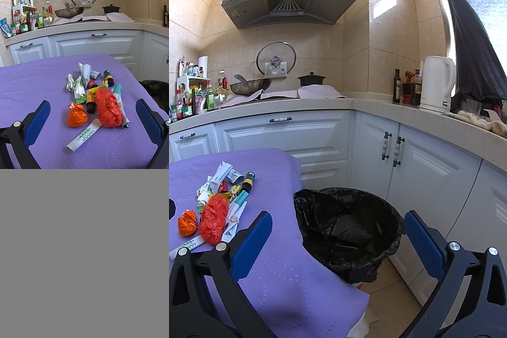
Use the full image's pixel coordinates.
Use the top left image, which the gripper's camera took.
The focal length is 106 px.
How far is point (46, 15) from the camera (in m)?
0.853
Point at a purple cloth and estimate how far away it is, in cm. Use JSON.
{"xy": [13, 90], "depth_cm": 31.4}
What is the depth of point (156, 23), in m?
0.851
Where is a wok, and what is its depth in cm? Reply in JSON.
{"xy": [68, 12], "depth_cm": 83.2}
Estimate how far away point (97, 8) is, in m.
1.169
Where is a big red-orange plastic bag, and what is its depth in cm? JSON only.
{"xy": [108, 109], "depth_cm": 19.5}
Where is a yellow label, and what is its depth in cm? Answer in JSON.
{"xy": [90, 100], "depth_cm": 24.8}
